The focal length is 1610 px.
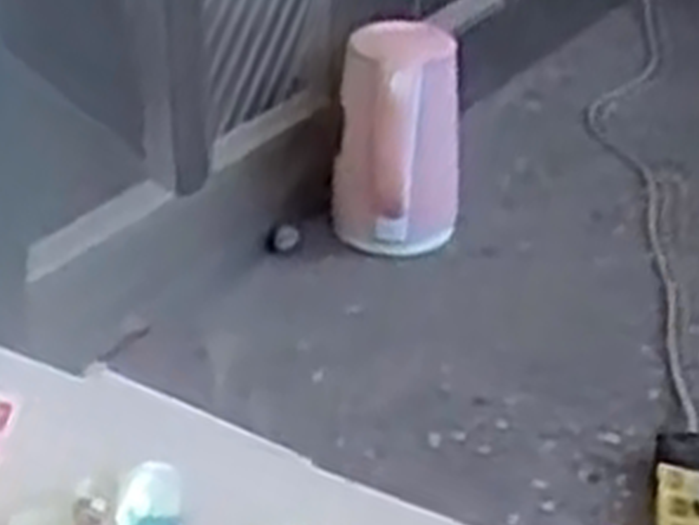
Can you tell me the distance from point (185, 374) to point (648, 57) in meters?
1.04

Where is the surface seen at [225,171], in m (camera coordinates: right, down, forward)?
(-0.136, -0.099, 1.773)

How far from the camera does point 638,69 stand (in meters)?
2.37

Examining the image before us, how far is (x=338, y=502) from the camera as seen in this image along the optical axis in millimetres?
700

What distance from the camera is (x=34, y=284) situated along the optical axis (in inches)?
62.08

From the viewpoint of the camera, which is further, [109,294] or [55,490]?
[109,294]

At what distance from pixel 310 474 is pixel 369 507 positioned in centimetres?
3.0

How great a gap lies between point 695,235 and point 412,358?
0.43 meters

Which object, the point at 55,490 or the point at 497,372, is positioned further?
the point at 497,372

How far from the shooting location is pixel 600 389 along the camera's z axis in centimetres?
160.3

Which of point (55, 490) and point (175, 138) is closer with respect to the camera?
point (55, 490)

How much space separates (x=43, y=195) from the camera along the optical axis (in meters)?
1.56

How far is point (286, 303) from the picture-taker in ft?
5.75

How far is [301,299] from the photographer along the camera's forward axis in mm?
1769

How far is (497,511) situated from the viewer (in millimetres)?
1475

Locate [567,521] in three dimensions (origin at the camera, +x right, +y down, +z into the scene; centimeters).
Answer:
(19.8, 23.4, 144.5)

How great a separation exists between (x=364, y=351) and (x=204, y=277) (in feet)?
0.64

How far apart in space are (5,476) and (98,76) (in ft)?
3.02

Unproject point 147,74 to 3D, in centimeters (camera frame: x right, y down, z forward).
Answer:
(-20.5, -19.0, 165.2)

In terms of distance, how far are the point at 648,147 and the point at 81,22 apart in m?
0.86

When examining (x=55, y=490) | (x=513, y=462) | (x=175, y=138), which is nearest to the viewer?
(x=55, y=490)

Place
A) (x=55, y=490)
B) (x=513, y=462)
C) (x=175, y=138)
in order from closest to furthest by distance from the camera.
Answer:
(x=55, y=490)
(x=513, y=462)
(x=175, y=138)

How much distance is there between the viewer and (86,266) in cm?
161.2
